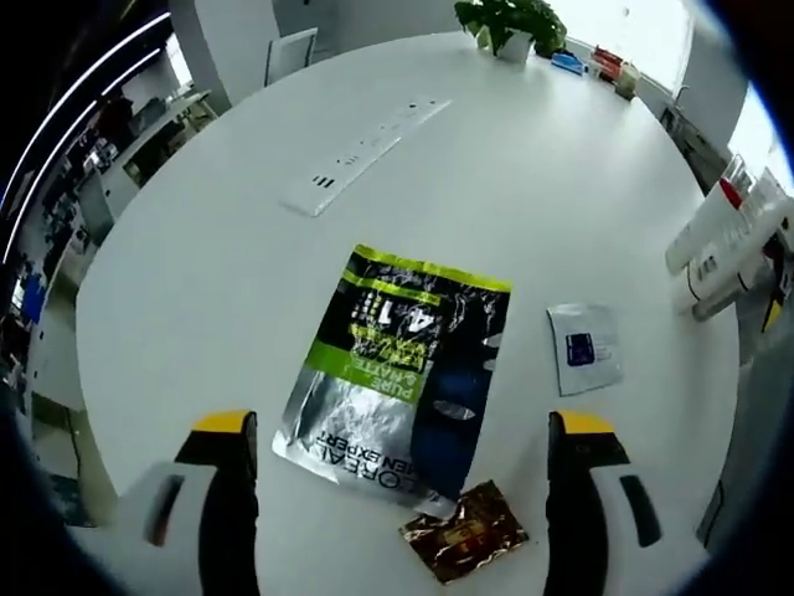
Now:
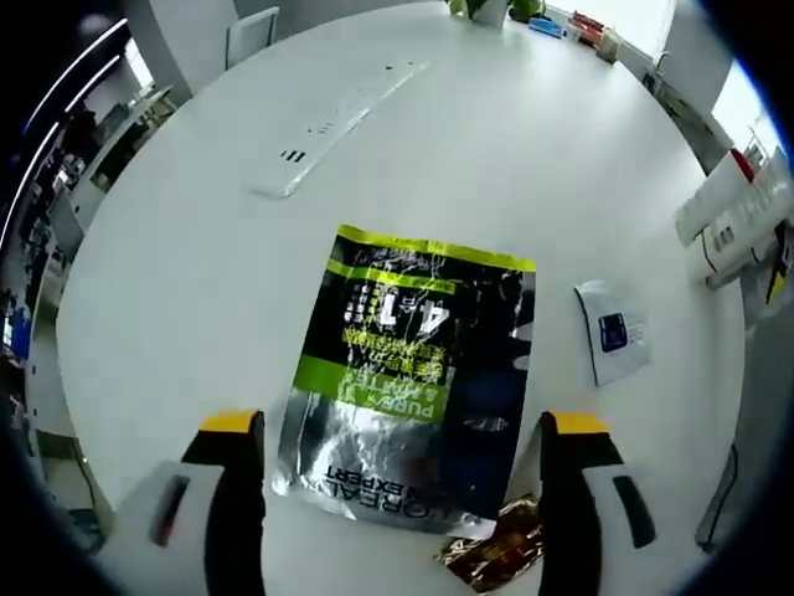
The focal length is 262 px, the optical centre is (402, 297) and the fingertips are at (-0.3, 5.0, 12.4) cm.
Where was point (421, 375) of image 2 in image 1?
[405, 364]
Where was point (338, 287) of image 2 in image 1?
[349, 292]
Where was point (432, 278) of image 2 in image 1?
[423, 292]
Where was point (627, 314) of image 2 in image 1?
[596, 335]
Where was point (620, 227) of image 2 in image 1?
[609, 257]
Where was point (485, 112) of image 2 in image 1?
[498, 150]
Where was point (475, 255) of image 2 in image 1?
[461, 276]
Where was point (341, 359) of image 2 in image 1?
[346, 346]
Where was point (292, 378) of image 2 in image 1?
[303, 359]
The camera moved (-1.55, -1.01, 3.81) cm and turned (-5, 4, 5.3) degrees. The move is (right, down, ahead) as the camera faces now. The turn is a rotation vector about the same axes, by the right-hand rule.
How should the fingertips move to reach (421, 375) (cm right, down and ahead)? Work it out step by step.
Match in image 1: (405, 364)
Lens distortion: small
Without the rotation = (405, 364) rotated by (5, -4, -5.3) degrees = (392, 340)
Shift in y = 340 − 375 = -35 px
Pixels from centre = 340 − 297 = 43 px
Depth = (focal length × move down − pixels from centre × move ahead) / shift = (262 × (-1.01) − 43 × 3.81) / (-35) = (-264.62 − 163.83) / (-35) = -428.45 / (-35) = 12.2 cm
Right of the camera = (x − centre x) × depth / focal length = (421 − 402) × 12.2 / 262 = 0.9 cm
Down from the camera = (y − centre y) × depth / focal length = (375 − 297) × 12.2 / 262 = 3.6 cm
From the fingertips = (right, down, depth) − fingertips = (0.9, 3.6, 12.2) − (-0.3, 5.0, 12.4) = (1.2, -1.4, -0.2) cm
Between the fingers? maybe
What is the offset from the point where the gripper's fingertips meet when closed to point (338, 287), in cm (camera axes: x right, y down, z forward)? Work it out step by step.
Match in image 1: (349, 292)
Lens distortion: small
Without the rotation = (349, 292) rotated by (5, -4, -5.3) degrees = (328, 275)
Shift in y = 275 − 287 = -12 px
Pixels from centre = 275 − 297 = -22 px
Depth = (focal length × move down − pixels from centre × move ahead) / shift = (262 × (-1.01) − (-22) × 3.81) / (-12) = (-264.62 − (-83.82)) / (-12) = -180.8 / (-12) = 15.1 cm
Right of the camera = (x − centre x) × depth / focal length = (338 − 402) × 15.1 / 262 = -3.7 cm
Down from the camera = (y − centre y) × depth / focal length = (287 − 297) × 15.1 / 262 = -0.6 cm
From the fingertips = (right, down, depth) − fingertips = (-3.7, -0.6, 15.1) − (-0.3, 5.0, 12.4) = (-3.4, -5.6, 2.7) cm
Between the fingers? no
